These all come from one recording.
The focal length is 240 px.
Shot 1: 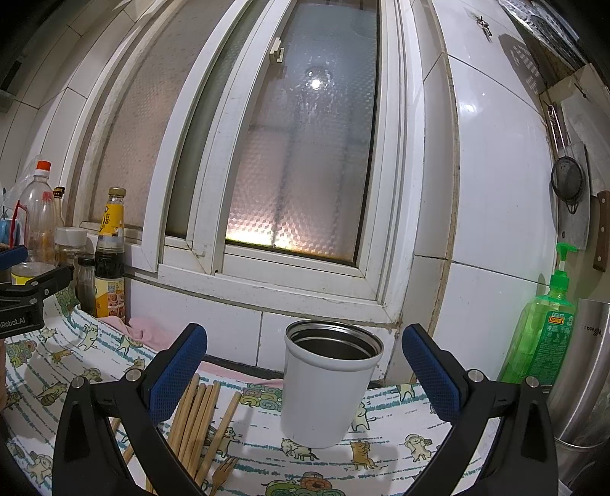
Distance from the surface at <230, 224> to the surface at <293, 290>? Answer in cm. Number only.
17.4

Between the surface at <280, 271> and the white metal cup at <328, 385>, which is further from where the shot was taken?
surface at <280, 271>

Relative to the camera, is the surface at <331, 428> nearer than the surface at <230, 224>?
Yes

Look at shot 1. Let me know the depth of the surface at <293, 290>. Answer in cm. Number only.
35.1

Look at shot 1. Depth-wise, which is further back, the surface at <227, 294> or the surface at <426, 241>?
surface at <227, 294>

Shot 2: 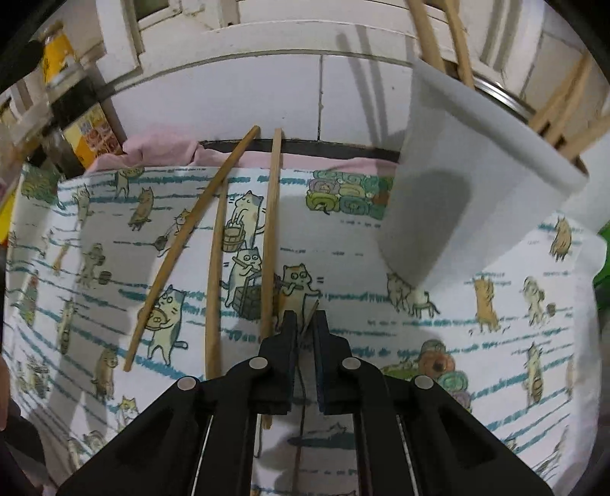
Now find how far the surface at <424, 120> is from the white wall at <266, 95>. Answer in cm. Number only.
16.6

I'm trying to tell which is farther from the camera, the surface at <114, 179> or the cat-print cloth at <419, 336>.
surface at <114, 179>

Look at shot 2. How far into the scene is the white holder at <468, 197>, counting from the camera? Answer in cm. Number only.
6.7

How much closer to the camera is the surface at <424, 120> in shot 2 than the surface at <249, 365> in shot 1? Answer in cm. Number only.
25.6

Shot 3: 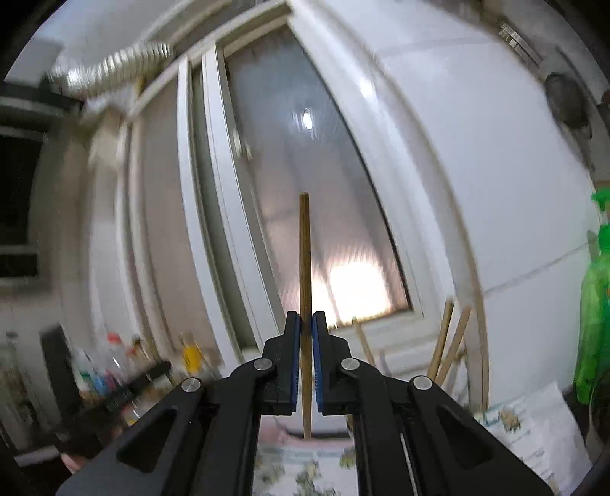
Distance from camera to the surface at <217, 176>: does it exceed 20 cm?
Yes

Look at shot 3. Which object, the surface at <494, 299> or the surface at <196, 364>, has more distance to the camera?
surface at <196, 364>

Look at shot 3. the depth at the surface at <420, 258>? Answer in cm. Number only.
35.3

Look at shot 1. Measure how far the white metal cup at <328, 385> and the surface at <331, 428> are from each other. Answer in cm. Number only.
5.6

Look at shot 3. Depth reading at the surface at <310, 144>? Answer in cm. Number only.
44.6

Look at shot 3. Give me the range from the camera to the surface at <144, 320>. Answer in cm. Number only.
56.5

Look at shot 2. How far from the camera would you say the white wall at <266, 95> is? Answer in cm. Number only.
17.6

